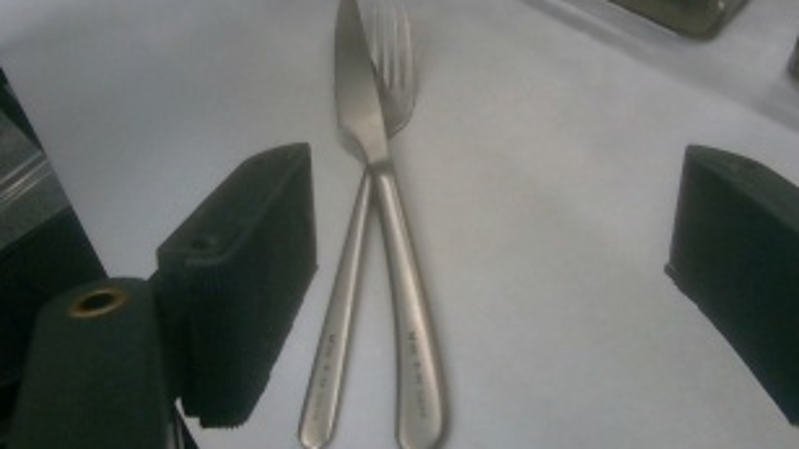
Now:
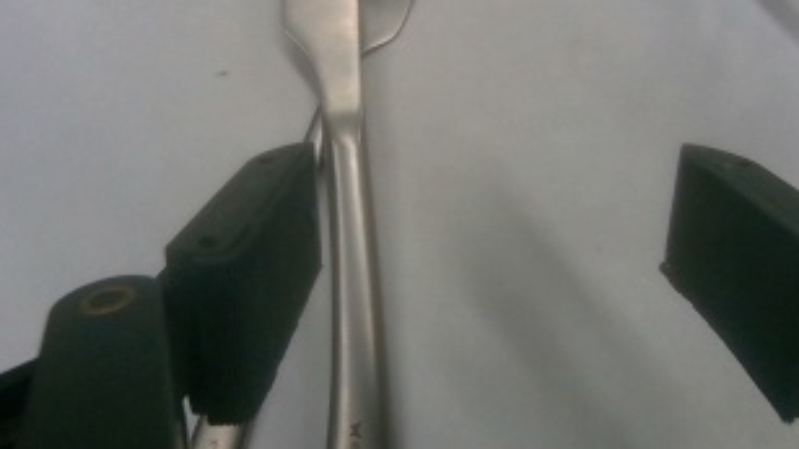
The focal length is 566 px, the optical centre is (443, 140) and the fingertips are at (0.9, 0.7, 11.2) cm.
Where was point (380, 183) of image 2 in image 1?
[409, 204]
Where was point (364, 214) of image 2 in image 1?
[400, 219]
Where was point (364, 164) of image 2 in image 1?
[398, 193]
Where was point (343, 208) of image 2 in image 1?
[387, 217]
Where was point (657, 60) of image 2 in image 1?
[570, 99]
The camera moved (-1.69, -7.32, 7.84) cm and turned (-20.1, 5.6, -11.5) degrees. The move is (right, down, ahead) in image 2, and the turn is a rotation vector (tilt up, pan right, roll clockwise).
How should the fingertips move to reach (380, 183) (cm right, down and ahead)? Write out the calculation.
Same point in image 1: (409, 204)
Lens distortion: small
Without the rotation = (409, 204) rotated by (20.1, -5.6, 11.5) degrees = (359, -11)
Parallax in y = -11 - 183 = -194 px
Pixels from centre = -11 - 140 = -151 px
Depth = (focal length * move down - pixels from centre * move ahead) / parallax = (566 * (-7.32) - (-151) * 7.84) / (-194) = (-4143.12 - (-1183.84)) / (-194) = -2959.28 / (-194) = 15.3 cm
Right of the camera = (x - centre x) * depth / focal length = (380 - 443) * 15.3 / 566 = -1.7 cm
Down from the camera = (y - centre y) * depth / focal length = (183 - 140) * 15.3 / 566 = 1.2 cm
Offset = (right, down, depth) - fingertips = (-1.7, 1.2, 15.3) - (0.9, 0.7, 11.2) = (-2.6, 0.5, 4.1) cm
If I closed now, would that point be between the fingertips? no
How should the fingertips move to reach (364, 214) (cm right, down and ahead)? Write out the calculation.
Same point in image 1: (400, 219)
Lens distortion: small
Without the rotation = (400, 219) rotated by (20.1, -5.6, 11.5) degrees = (347, 3)
Parallax in y = 3 - 214 = -211 px
Pixels from centre = 3 - 140 = -137 px
Depth = (focal length * move down - pixels from centre * move ahead) / parallax = (566 * (-7.32) - (-137) * 7.84) / (-211) = (-4143.12 - (-1074.08)) / (-211) = -3069.04 / (-211) = 14.5 cm
Right of the camera = (x - centre x) * depth / focal length = (364 - 443) * 14.5 / 566 = -2.0 cm
Down from the camera = (y - centre y) * depth / focal length = (214 - 140) * 14.5 / 566 = 1.9 cm
Offset = (right, down, depth) - fingertips = (-2.0, 1.9, 14.5) - (0.9, 0.7, 11.2) = (-2.9, 1.2, 3.3) cm
If I closed now, would that point be between the fingertips? no
